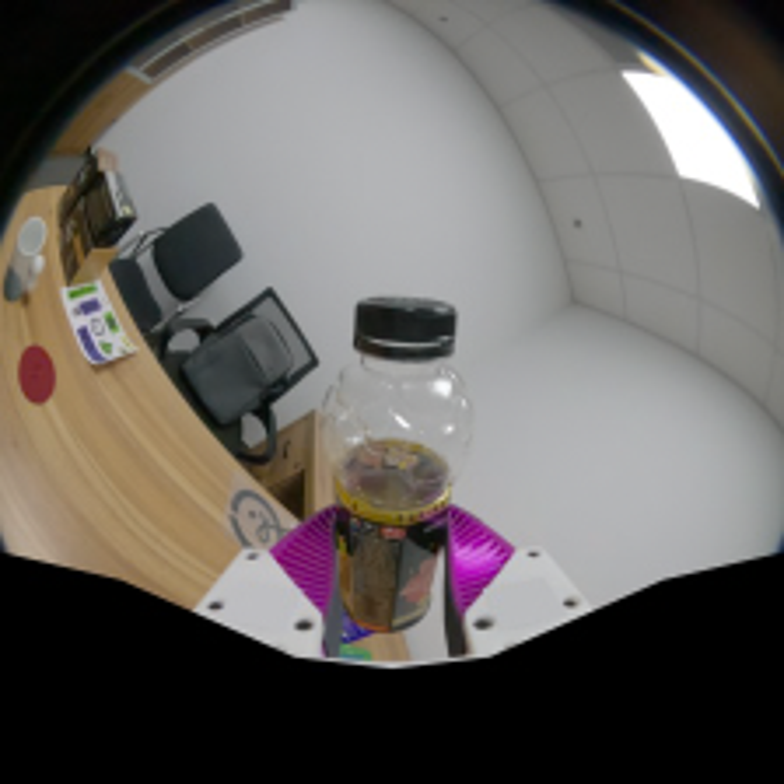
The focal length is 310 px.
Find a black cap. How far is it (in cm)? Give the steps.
Position in the image: (404, 330)
Endpoints: (355, 329), (453, 329)
Size in pixels = 453 - 355 = 98 px
True size ≈ 3.2 cm
Distance = focal length * true size / size in pixels = 310 * 3.2 / 98 = 10.1 cm
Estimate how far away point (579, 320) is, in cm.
180.5
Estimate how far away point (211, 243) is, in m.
1.092
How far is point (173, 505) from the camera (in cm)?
36.6
